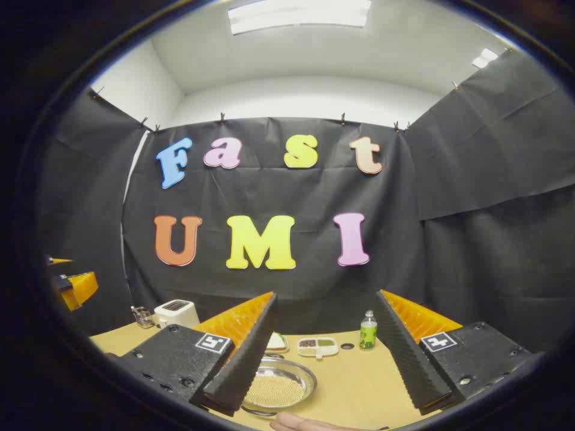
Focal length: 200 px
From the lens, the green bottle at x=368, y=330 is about five hundred eighteen millimetres away.
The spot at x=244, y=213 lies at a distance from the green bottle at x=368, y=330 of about eight hundred sixty-eight millimetres.
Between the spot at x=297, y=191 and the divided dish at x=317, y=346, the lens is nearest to the divided dish at x=317, y=346.
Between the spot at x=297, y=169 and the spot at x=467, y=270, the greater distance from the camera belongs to the spot at x=297, y=169.
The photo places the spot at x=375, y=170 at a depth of one thousand forty-five millimetres.
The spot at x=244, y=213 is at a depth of one thousand forty-eight millimetres.
